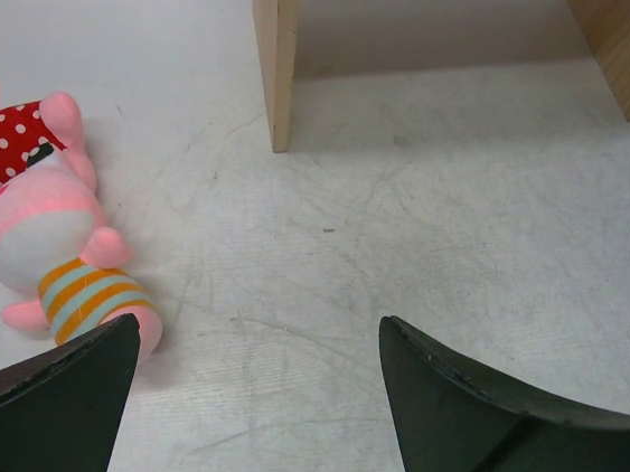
Where would you grab the upper-centre striped doll, its left or right side, to pull it in toward the middle of the image?
A. right
B. left
Answer:
A
Would lifting the striped outfit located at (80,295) straight up in the picture leave it on the right side of the image?
A. no
B. yes
Answer:
A
Where would the striped outfit land, top or bottom, once the image is given a quarter-turn counterclockwise?
A. top
B. bottom
Answer:
B
Were the photo reflected across its horizontal midline, where would the upper-centre striped doll end up, right or left?
A. right
B. left
Answer:
B
